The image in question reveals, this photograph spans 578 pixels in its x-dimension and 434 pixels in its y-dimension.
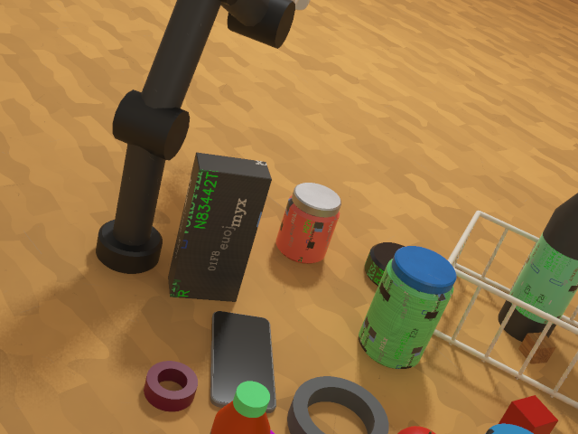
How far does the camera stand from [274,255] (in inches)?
41.59

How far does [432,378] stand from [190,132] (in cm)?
62.6

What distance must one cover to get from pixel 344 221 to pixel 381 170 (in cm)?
22.8

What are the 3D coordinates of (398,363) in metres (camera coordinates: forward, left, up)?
(0.908, -0.135, -0.181)

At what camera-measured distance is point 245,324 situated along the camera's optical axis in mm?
904

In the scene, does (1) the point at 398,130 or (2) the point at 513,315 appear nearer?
(2) the point at 513,315

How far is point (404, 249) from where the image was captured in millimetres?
896

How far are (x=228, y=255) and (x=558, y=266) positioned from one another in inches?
17.16

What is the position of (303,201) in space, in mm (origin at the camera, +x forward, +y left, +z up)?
(1011, -20, 22)

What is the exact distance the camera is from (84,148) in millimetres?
1162

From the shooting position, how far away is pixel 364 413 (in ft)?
2.714

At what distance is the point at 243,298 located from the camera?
95.7 cm

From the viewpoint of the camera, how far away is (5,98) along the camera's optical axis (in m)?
1.231

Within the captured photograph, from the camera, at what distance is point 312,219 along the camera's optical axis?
101.3 cm

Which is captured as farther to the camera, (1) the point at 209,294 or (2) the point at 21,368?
(1) the point at 209,294

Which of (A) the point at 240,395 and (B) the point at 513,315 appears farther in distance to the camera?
(B) the point at 513,315

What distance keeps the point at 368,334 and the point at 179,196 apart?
0.378 metres
